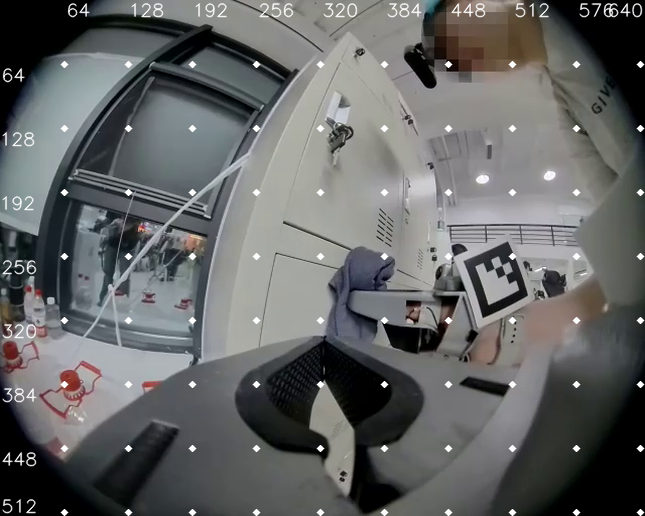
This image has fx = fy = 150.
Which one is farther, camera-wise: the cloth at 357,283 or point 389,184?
point 389,184
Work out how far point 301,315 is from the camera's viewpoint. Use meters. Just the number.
0.160
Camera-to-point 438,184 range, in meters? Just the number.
4.488
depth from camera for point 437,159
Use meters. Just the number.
3.605
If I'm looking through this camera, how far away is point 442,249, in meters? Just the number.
0.774
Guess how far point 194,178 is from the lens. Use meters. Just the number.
0.594
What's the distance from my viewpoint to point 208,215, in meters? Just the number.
0.621
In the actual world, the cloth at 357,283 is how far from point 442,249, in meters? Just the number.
0.898
